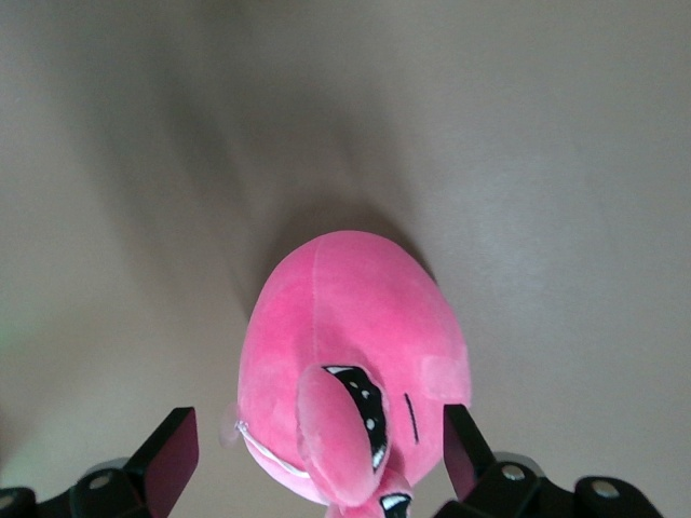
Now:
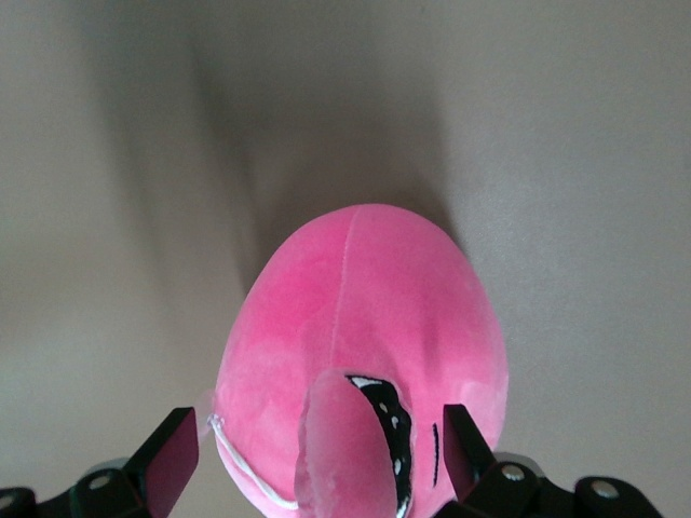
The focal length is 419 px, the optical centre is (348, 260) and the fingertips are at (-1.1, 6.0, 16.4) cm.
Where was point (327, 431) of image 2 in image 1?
[311, 405]
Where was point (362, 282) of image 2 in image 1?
[329, 297]
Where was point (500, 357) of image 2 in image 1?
[454, 334]
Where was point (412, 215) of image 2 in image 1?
[366, 235]
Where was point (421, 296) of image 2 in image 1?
[377, 298]
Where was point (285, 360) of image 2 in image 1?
[282, 367]
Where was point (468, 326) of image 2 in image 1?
[418, 314]
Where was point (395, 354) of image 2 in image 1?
[363, 346]
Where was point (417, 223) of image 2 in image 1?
[369, 242]
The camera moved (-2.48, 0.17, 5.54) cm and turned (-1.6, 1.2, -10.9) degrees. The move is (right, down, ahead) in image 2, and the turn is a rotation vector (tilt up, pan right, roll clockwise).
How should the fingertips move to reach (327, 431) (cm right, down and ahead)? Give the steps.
Same point in image 1: (311, 405)
Lens distortion: small
Without the rotation = (311, 405) rotated by (1.6, -1.2, 10.9) degrees = (277, 382)
Parallax in x = 277 - 327 = -50 px
Pixels from centre = 277 - 348 = -71 px
Depth = (focal length * move right - pixels from centre * move ahead) / parallax = (419 * (-2.48) - (-71) * 5.54) / (-50) = (-1039.12 - (-393.34)) / (-50) = -645.78 / (-50) = 12.9 cm
Right of the camera = (x - centre x) * depth / focal length = (327 - 348) * 12.9 / 419 = -0.6 cm
Down from the camera = (y - centre y) * depth / focal length = (431 - 260) * 12.9 / 419 = 5.3 cm
From the fingertips = (right, down, depth) - fingertips = (-0.6, 5.3, 12.9) - (-1.1, 6.0, 16.4) = (0.5, -0.7, -3.5) cm
Between the fingers? maybe
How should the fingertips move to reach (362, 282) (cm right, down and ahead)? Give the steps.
Same point in image 1: (329, 297)
Lens distortion: small
Without the rotation = (329, 297) rotated by (1.6, -1.2, 10.9) degrees = (315, 280)
Parallax in x = 315 - 362 = -47 px
Pixels from centre = 315 - 348 = -33 px
Depth = (focal length * move right - pixels from centre * move ahead) / parallax = (419 * (-2.48) - (-33) * 5.54) / (-47) = (-1039.12 - (-182.82)) / (-47) = -856.3 / (-47) = 18.2 cm
Right of the camera = (x - centre x) * depth / focal length = (362 - 348) * 18.2 / 419 = 0.6 cm
Down from the camera = (y - centre y) * depth / focal length = (282 - 260) * 18.2 / 419 = 1.0 cm
From the fingertips = (right, down, depth) - fingertips = (0.6, 1.0, 18.2) - (-1.1, 6.0, 16.4) = (1.7, -5.0, 1.8) cm
Between the fingers? no
